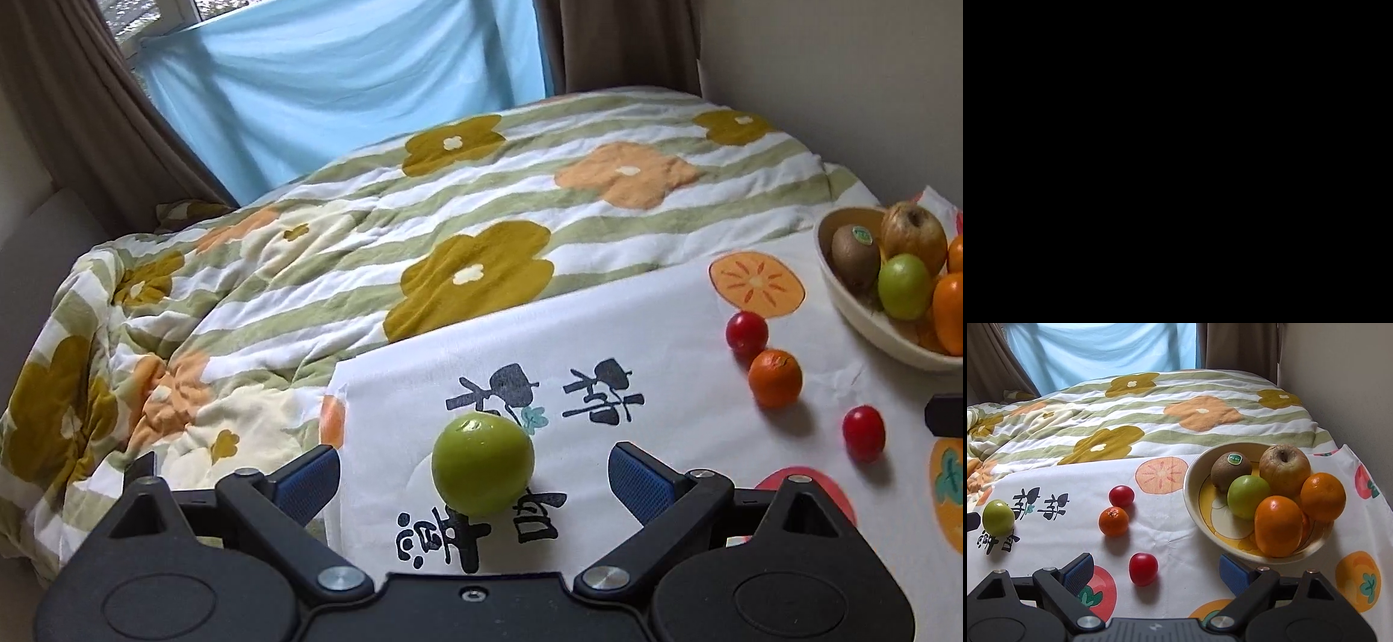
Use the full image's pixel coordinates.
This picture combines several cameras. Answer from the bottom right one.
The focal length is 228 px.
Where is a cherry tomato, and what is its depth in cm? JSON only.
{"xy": [1143, 568], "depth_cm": 22.0}
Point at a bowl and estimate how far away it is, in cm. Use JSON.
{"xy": [1192, 497], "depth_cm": 27.2}
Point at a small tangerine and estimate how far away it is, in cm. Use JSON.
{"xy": [1113, 520], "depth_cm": 25.9}
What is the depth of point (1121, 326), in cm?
112.9
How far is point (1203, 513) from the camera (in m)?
0.273
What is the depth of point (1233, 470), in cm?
27.1
